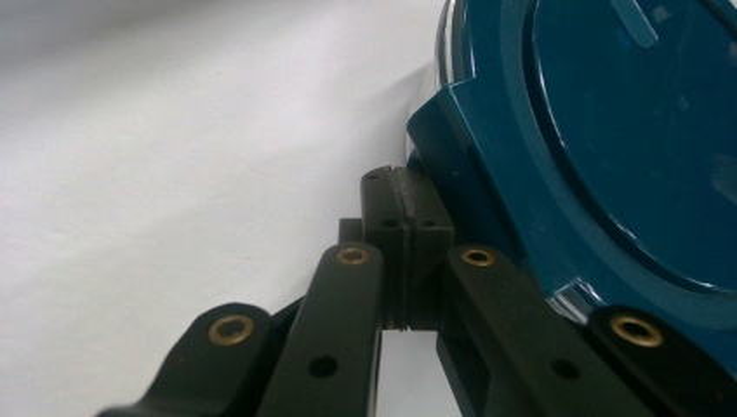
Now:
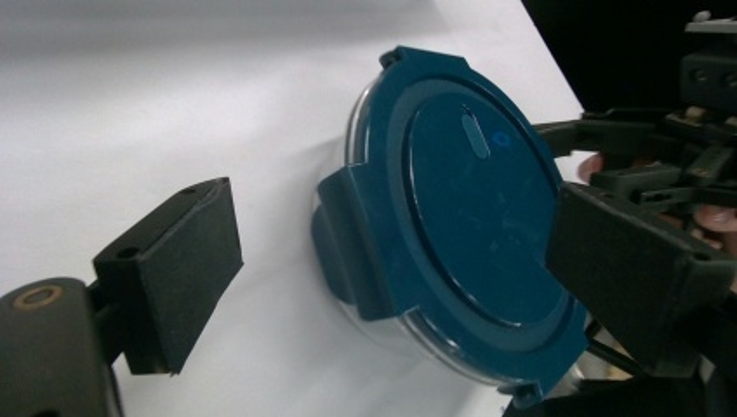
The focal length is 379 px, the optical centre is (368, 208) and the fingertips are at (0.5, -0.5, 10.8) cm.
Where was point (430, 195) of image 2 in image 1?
[573, 111]
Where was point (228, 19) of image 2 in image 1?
out of view
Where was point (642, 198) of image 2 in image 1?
out of view
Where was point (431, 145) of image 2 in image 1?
[567, 38]
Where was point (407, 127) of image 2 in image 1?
[527, 19]
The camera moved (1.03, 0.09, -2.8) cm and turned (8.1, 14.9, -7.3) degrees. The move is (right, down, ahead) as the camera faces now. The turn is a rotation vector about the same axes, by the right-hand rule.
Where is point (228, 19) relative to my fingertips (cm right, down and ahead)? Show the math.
In image 1: out of view, so can't triangulate
Estimated depth ≈ 19.8 cm
Right of the camera ≈ -7.4 cm
Down from the camera ≈ -10.0 cm
Offset = (right, down, depth) - fingertips = (-7.4, -10.0, 19.8) - (0.5, -0.5, 10.8) = (-7.9, -9.5, 9.0) cm
Is that point where the fingertips would close? no
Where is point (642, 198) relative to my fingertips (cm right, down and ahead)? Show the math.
In image 1: out of view, so can't triangulate
Estimated depth ≈ 18.3 cm
Right of the camera ≈ 13.4 cm
Down from the camera ≈ -0.5 cm
Offset = (right, down, depth) - fingertips = (13.4, -0.5, 18.3) - (0.5, -0.5, 10.8) = (12.9, 0.0, 7.5) cm
Is that point where the fingertips would close? no
